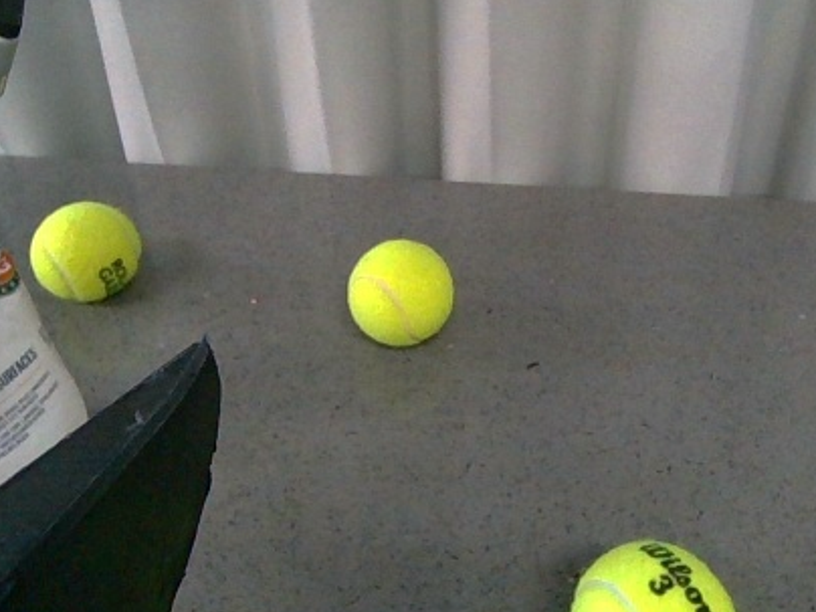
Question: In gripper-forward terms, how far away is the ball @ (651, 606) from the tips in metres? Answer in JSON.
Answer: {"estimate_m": 0.109}

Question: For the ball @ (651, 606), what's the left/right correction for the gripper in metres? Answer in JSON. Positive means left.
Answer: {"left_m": -0.059}

